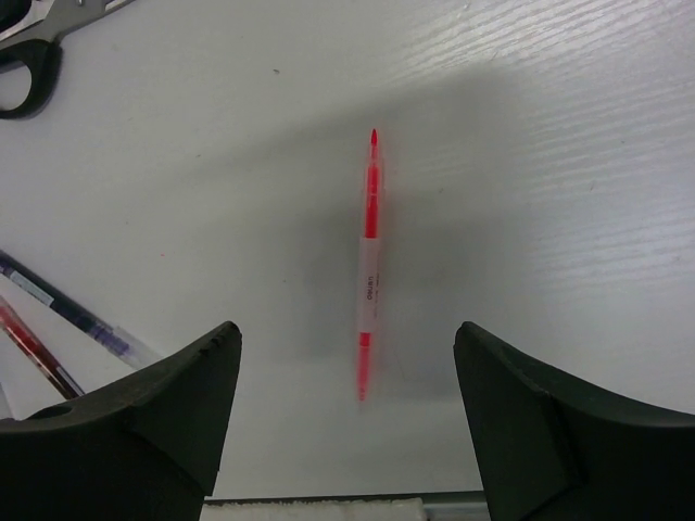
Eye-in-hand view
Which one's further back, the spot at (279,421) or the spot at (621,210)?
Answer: the spot at (279,421)
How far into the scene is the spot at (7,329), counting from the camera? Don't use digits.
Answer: twenty-seven centimetres
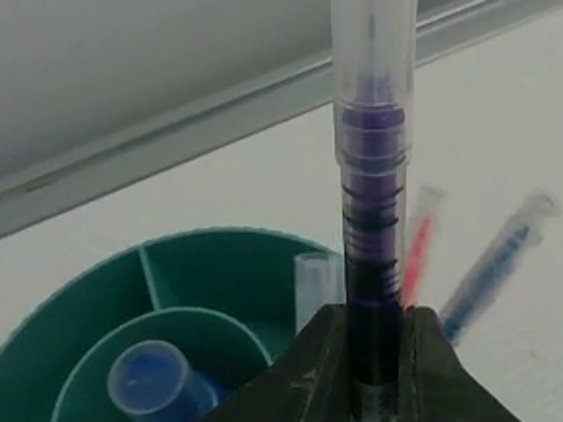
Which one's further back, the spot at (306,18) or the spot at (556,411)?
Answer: the spot at (306,18)
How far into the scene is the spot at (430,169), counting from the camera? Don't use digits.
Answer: thirty-eight centimetres
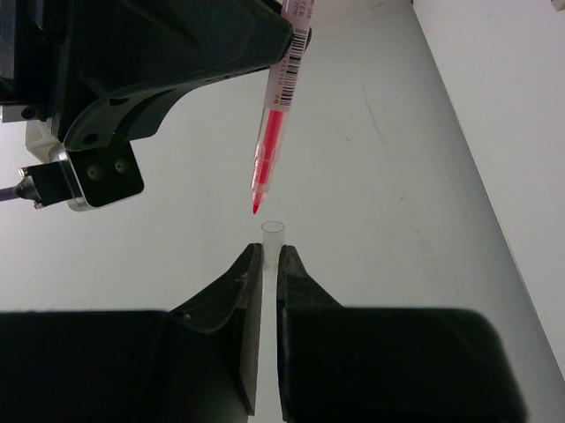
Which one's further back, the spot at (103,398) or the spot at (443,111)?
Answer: the spot at (443,111)
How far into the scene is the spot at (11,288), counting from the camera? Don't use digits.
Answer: eighty-eight centimetres
